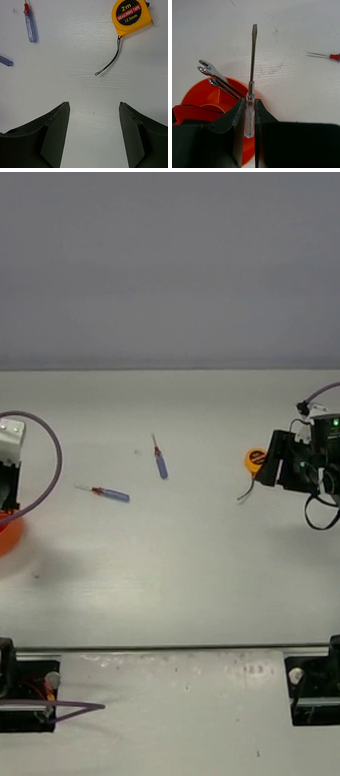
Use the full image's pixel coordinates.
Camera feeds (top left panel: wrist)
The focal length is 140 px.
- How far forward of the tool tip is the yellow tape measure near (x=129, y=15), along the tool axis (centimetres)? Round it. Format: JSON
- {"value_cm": 15}
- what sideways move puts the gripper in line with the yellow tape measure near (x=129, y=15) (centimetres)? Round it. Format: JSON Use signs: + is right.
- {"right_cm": 6}
